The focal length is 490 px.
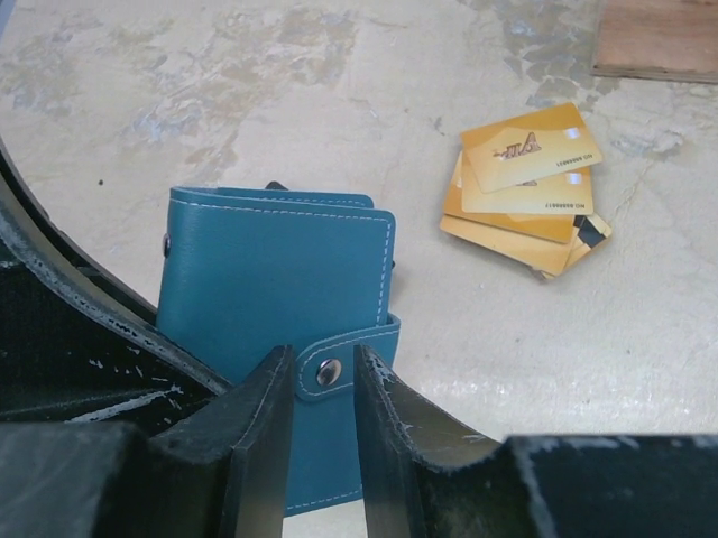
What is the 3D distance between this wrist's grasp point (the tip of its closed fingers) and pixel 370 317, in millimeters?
24

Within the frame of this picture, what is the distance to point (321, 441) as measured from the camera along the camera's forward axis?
0.516ft

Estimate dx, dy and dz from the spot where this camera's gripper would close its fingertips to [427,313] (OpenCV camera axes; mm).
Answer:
(59, 3, 202)

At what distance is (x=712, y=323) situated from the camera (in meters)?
0.321

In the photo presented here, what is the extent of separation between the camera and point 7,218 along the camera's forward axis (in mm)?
85

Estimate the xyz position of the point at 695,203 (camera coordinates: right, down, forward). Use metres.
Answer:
(0.229, -0.045, 0.345)

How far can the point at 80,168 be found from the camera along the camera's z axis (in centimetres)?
43.4

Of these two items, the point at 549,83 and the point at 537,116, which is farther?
the point at 549,83

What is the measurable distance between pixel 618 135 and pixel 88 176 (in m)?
0.443

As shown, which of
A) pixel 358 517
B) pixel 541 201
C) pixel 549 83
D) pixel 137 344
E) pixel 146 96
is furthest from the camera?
pixel 146 96

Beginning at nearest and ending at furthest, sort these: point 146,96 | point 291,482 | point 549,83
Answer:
point 291,482 → point 549,83 → point 146,96

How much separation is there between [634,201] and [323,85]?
0.258 meters

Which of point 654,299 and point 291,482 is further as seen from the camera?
point 654,299

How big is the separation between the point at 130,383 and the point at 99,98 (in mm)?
436

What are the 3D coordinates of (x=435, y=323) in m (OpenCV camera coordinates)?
(0.053, 0.038, 0.346)

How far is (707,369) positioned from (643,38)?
24.2 cm

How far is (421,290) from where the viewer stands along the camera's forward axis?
35.5cm

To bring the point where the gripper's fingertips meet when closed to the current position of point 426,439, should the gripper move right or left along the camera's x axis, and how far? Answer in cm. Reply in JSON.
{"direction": "right", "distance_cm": 2.1}

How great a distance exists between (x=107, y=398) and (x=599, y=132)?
375mm

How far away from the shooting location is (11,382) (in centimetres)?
10.1

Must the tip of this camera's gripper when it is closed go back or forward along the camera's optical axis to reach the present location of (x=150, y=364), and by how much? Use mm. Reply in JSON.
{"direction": "back", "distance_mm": 29}

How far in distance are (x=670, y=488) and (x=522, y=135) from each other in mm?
358

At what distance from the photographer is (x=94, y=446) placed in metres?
0.031

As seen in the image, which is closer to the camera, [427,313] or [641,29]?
[427,313]

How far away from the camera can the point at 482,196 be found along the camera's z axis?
0.345 meters

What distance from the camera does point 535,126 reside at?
0.360 m

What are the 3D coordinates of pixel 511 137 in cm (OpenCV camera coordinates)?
(10.9, -9.5, 35.9)
